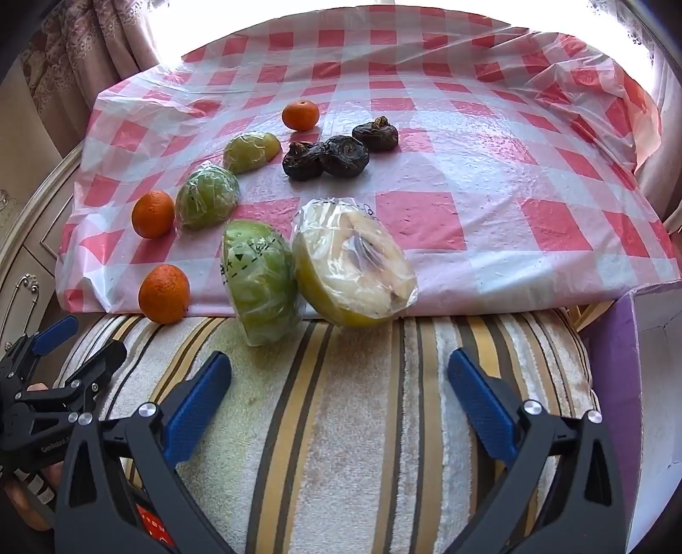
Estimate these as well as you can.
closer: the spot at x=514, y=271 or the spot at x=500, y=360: the spot at x=500, y=360
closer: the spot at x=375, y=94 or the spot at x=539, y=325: the spot at x=539, y=325
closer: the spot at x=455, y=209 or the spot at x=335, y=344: the spot at x=335, y=344
